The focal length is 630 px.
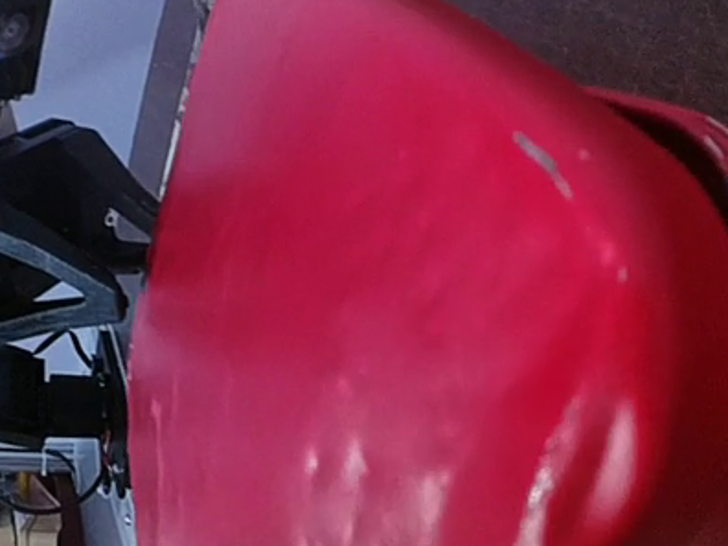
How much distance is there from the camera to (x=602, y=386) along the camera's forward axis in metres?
0.042

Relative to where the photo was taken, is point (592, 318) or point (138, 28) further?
point (138, 28)

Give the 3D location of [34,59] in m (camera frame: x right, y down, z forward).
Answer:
(-0.123, -0.082, 0.204)

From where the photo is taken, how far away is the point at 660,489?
4.1 cm

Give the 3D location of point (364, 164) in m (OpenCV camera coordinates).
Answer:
(0.000, -0.013, 0.077)

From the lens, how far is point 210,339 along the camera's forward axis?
0.118m

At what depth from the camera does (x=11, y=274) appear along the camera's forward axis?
213 millimetres

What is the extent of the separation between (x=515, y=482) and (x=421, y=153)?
35 millimetres

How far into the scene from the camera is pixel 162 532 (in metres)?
0.128

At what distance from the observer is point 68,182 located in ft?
0.787

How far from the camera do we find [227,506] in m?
0.097

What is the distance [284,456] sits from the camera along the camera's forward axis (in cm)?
8.2

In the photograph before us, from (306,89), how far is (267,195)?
0.019 meters

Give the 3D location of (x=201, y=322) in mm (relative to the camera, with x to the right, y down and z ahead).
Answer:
(-34, 10, 126)

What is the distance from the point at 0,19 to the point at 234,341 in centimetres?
15.8

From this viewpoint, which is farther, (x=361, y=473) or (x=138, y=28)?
(x=138, y=28)

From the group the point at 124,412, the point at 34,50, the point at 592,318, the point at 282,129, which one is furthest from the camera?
the point at 124,412

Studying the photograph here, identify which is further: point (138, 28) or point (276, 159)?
point (138, 28)

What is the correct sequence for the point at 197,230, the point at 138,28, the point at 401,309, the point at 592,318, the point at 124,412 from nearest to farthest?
the point at 592,318
the point at 401,309
the point at 197,230
the point at 124,412
the point at 138,28

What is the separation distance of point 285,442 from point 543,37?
133 millimetres

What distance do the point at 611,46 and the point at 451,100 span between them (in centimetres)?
10.2

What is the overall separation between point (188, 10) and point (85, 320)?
1.197 ft

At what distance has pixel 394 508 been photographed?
6.0 centimetres
